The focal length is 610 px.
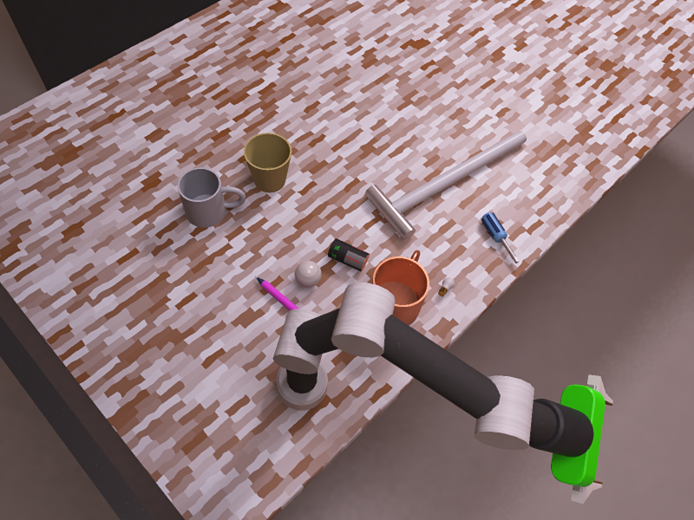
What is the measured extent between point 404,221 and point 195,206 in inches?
13.54

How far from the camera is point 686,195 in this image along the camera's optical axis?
6.815 ft

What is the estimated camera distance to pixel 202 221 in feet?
3.306

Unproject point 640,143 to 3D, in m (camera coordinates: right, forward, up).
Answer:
(0.571, 1.182, 0.227)

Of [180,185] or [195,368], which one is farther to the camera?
[180,185]

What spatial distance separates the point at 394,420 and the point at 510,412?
1.049 meters

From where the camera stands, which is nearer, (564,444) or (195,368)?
(564,444)

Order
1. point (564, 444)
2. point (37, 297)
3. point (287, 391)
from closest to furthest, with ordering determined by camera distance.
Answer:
point (564, 444), point (287, 391), point (37, 297)

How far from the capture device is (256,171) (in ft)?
3.298

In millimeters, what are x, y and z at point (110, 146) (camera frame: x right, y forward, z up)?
(-426, 1096, 206)

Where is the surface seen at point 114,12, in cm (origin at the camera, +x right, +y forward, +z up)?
(-73.7, 192.5, 78.4)

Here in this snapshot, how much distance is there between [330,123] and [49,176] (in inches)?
19.97

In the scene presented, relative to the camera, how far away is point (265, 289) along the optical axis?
3.167ft

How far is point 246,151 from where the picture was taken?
3.341 feet

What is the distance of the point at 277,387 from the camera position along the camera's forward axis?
34.31 inches

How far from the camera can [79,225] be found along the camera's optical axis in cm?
101.1

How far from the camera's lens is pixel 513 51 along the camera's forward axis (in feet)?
4.224

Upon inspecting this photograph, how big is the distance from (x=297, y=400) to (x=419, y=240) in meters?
0.354

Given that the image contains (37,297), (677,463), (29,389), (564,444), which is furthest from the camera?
(677,463)

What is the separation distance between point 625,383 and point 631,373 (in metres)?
0.039

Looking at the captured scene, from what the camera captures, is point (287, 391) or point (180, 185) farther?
point (180, 185)

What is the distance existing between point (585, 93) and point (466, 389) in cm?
85.6

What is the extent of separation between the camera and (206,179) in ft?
3.332
